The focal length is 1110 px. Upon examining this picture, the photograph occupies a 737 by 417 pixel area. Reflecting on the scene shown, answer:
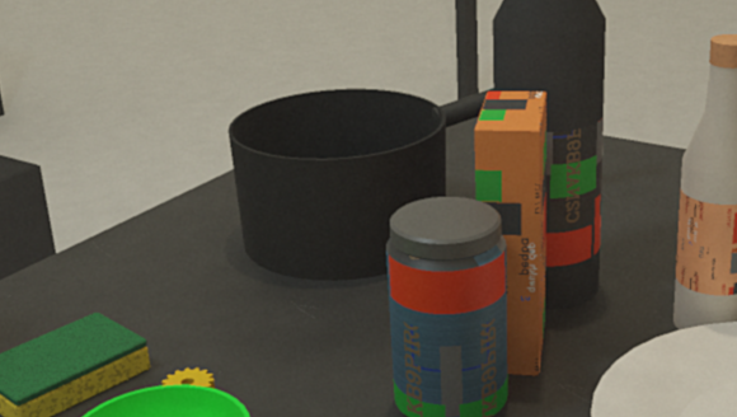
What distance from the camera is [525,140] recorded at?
29.35 inches

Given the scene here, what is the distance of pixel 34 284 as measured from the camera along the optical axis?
100.9cm

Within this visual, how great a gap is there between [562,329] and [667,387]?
4.72 inches

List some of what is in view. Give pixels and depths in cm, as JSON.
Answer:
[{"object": "bottle", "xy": [721, 197], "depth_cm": 80.0}, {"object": "jar", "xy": [447, 312], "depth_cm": 72.0}, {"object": "pot", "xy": [337, 195], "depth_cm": 94.5}]

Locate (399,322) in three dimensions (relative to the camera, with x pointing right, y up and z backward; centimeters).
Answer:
(2.1, -7.6, -74.4)

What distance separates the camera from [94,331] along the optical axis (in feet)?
2.847

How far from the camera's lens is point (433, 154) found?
3.225 ft

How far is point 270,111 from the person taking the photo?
109.1 cm

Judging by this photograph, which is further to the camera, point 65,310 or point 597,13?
point 65,310

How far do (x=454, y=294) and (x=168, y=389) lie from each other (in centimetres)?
20.4

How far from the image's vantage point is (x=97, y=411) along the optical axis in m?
0.733

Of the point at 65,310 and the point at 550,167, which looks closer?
the point at 550,167

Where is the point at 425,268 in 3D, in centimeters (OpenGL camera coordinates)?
(3.6, -3.9, -71.2)

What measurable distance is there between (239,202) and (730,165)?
445 millimetres

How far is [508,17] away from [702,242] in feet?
0.732

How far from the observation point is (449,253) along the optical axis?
70.7cm

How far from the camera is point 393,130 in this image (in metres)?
1.112
